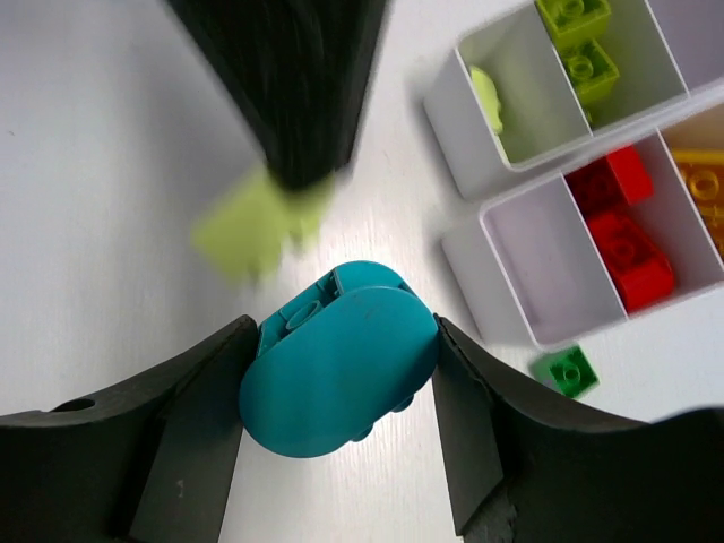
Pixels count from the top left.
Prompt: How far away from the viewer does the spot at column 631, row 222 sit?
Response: 270 mm

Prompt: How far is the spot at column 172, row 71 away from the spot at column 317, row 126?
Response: 266 mm

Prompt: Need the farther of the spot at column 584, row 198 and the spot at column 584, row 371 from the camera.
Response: the spot at column 584, row 371

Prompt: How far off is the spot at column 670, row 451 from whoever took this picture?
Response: 41 mm

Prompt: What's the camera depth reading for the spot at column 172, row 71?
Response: 313 mm

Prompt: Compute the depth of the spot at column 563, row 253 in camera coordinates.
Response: 276 mm

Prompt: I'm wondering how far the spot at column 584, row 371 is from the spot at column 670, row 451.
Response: 313 mm

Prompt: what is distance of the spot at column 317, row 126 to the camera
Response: 106 mm

